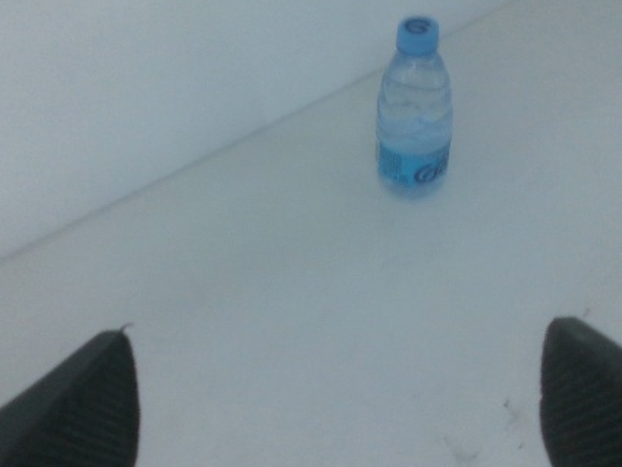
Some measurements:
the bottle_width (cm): 6.0
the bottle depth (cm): 53.2
